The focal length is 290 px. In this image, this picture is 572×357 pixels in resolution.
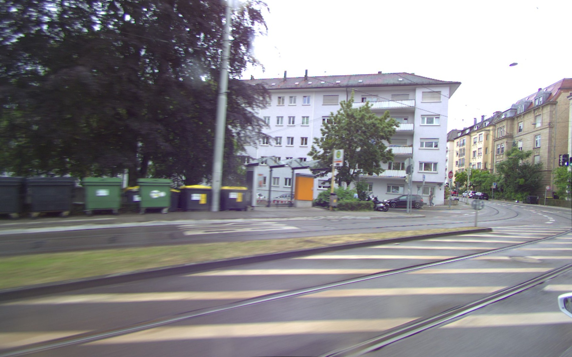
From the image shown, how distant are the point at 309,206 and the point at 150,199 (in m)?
9.28

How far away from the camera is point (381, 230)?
31.6 feet

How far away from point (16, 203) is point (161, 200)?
4.54m

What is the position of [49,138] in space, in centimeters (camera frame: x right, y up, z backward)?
(-950, 162, -1169)

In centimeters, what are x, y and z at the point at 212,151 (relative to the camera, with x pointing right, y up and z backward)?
(-420, 153, -1627)

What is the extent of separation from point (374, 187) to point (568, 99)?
37.8 meters

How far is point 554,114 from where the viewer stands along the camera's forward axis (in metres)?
52.5

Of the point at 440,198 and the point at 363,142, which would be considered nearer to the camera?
the point at 363,142

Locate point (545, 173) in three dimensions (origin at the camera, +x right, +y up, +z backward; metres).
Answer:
(46.00, 1.18, -52.46)

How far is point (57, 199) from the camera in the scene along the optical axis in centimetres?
1045

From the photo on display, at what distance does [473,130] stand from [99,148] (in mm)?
88902

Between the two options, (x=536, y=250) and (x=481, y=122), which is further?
(x=481, y=122)

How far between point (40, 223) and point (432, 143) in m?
37.5

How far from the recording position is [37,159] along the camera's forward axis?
14847 millimetres

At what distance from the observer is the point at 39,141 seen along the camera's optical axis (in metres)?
11.2

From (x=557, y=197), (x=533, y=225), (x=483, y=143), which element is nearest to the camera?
(x=533, y=225)

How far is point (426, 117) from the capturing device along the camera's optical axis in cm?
4016

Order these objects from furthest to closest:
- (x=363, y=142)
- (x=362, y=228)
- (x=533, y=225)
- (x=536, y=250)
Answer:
(x=363, y=142)
(x=533, y=225)
(x=362, y=228)
(x=536, y=250)

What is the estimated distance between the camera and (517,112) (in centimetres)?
6085

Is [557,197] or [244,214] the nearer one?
[244,214]

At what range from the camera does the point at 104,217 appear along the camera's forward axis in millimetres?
10783

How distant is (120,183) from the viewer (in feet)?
38.5

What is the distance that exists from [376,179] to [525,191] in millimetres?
35411
